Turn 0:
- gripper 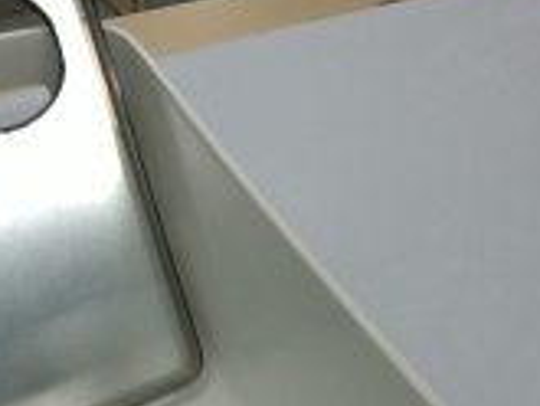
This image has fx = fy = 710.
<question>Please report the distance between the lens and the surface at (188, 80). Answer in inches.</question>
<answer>I'd say 16.4 in.</answer>
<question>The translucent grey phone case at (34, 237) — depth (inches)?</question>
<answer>About 9.4 in.</answer>
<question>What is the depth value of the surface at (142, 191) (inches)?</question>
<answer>I'd say 10.0 in.</answer>
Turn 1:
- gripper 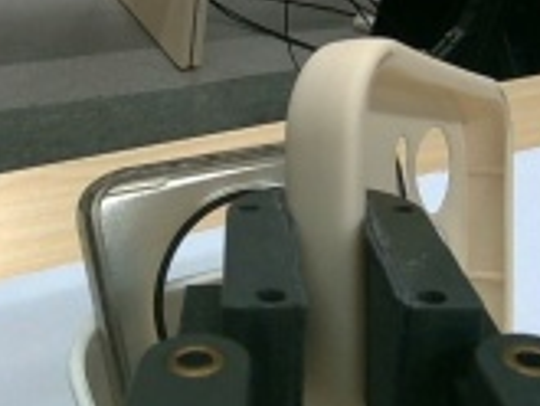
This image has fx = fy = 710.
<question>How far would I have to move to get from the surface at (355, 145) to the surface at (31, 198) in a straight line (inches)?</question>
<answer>Looks like 11.6 in.</answer>
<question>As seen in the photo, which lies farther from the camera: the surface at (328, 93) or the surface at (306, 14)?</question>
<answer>The surface at (306, 14) is more distant.</answer>
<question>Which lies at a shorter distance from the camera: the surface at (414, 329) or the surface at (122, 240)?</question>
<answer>The closer one is the surface at (414, 329).</answer>
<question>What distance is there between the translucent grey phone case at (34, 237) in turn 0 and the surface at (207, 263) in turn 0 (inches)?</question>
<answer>Roughly 2.3 in.</answer>
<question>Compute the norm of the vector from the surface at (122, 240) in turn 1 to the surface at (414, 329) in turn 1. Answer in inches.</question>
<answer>Somewhere around 3.4 in.</answer>
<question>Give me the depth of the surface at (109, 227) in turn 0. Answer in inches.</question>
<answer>Close to 9.7 in.</answer>
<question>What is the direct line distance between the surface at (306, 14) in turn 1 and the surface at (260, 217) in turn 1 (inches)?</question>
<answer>Around 81.8 in.</answer>
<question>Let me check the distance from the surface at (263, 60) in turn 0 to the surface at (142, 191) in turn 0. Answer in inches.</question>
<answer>It comes to 8.3 in.</answer>
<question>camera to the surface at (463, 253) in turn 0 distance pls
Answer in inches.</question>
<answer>The depth is 12.9 in.</answer>
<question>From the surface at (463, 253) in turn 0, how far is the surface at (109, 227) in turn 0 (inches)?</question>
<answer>Approximately 6.5 in.</answer>
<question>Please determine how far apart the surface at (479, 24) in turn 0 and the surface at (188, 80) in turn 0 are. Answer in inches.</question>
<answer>Best guess: 8.7 in.</answer>
